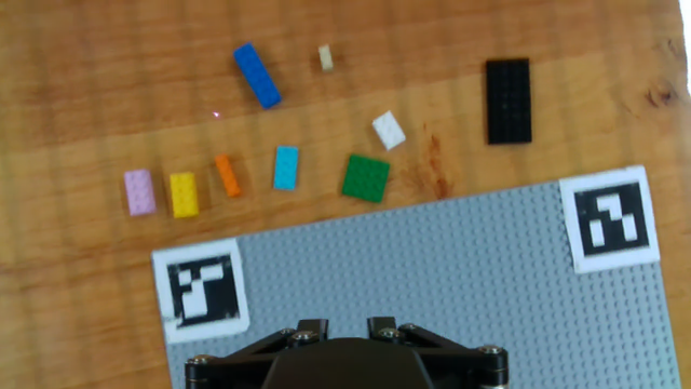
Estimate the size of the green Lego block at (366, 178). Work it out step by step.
Actual span ~ 3.0 cm
Edges: (361, 198), (371, 159)
Span in pixels = sqrt((371 - 361)**2 + (198 - 159)**2) = 40 px
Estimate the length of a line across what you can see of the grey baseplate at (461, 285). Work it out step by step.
Actual span ~ 31.1 cm
Edges: (245, 285), (662, 285)
Span in pixels = 662 - 245 = 417 px
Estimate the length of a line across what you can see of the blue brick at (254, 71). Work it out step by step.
Actual span ~ 4.9 cm
Edges: (240, 46), (273, 105)
Span in pixels = sqrt((273 - 240)**2 + (105 - 46)**2) = 68 px
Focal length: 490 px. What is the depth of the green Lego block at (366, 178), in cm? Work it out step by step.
Depth = focal length * actual span / span in pixels = 490 * 3.0 / 40 = 36.8 cm
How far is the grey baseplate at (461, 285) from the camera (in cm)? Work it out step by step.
Depth = focal length * actual span / span in pixels = 490 * 31.1 / 417 = 36.5 cm
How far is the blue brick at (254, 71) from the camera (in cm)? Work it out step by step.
Depth = focal length * actual span / span in pixels = 490 * 4.9 / 68 = 35.3 cm
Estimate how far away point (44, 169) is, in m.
0.379
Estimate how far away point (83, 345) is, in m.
0.377
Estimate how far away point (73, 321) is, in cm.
37.7
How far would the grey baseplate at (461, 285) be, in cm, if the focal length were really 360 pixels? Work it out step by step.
Depth = focal length * actual span / span in pixels = 360 * 31.1 / 417 = 26.8 cm
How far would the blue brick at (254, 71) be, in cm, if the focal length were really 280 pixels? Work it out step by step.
Depth = focal length * actual span / span in pixels = 280 * 4.9 / 68 = 20.2 cm
